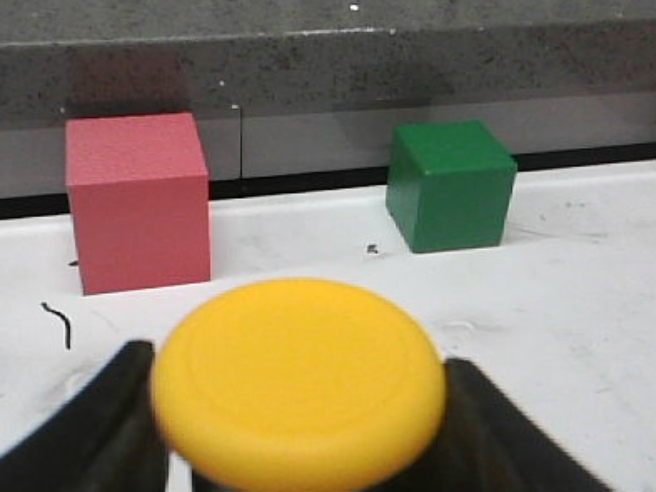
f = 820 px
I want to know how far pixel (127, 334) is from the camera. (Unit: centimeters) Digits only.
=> 35.5
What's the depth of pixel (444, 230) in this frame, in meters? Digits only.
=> 0.411
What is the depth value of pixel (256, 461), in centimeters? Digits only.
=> 9.2
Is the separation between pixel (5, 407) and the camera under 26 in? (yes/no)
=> yes
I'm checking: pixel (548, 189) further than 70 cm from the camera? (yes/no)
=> no
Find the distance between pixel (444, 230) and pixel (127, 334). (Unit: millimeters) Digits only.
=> 163
